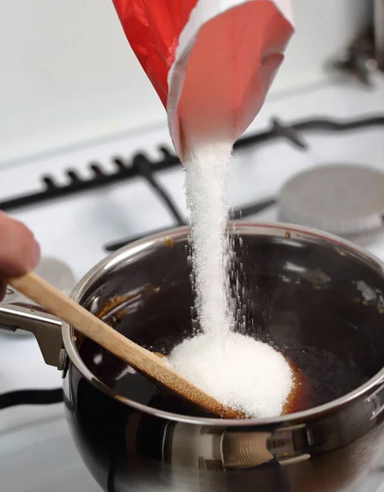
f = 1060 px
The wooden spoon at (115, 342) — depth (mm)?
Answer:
556 millimeters
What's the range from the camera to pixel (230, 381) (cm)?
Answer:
60 centimeters
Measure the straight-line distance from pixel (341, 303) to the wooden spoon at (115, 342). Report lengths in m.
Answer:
0.17 meters
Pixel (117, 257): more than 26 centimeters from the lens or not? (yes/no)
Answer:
Yes
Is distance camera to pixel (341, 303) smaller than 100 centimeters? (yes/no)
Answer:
Yes
